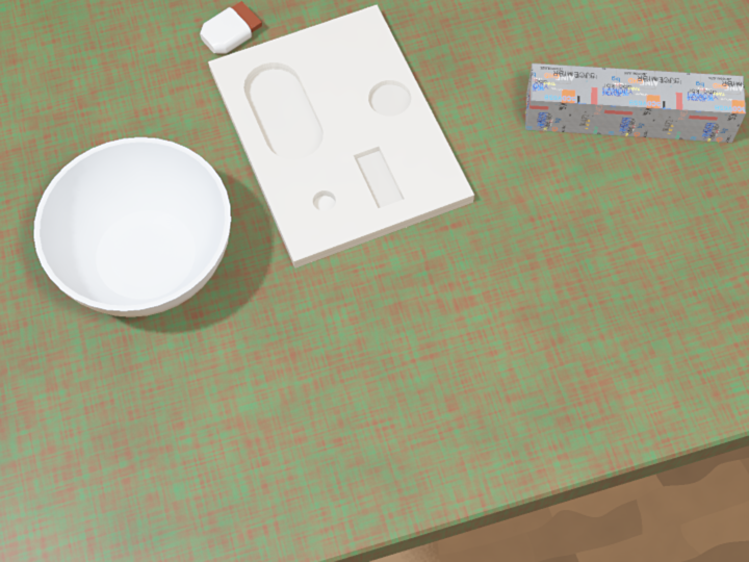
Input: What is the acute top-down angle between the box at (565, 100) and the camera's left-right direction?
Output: ~5 degrees.
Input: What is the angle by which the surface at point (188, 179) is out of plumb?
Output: ~25 degrees.
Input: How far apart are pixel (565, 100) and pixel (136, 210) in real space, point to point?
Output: ~0.27 meters.
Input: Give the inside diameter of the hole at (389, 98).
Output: ~0.03 meters.
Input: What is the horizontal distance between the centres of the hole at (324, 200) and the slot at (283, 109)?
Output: ~0.07 meters.
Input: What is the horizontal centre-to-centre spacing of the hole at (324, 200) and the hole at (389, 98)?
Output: ~0.09 meters.
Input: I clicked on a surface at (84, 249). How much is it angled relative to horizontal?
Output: ~43 degrees.
